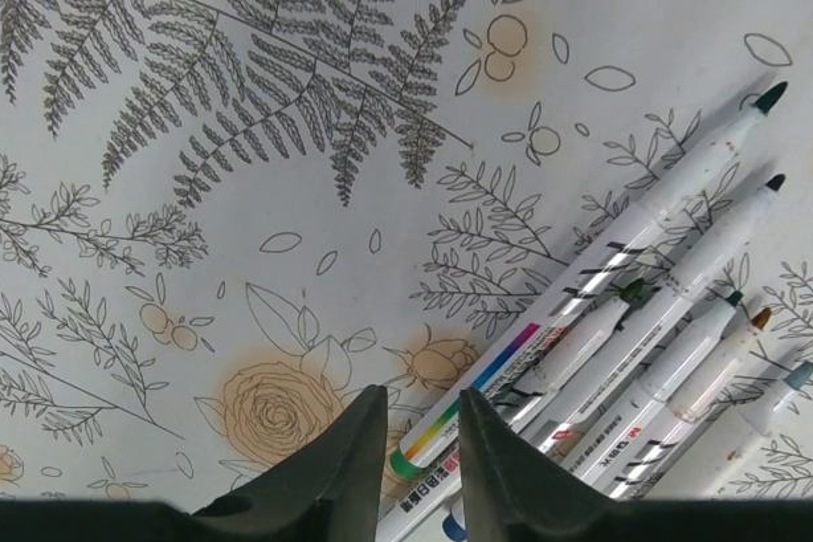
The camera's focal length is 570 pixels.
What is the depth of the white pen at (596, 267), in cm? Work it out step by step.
Real span ≈ 14.0 cm
Edge pixels: (397, 473), (772, 87)
Apparent span = √((772 - 397)² + (473 - 87)²) = 538 px
Depth = focal length · real span / apparent span = 570 · 14.0 / 538 = 14.8 cm
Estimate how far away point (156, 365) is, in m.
0.178
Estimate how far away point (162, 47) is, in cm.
13.7
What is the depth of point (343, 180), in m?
0.144
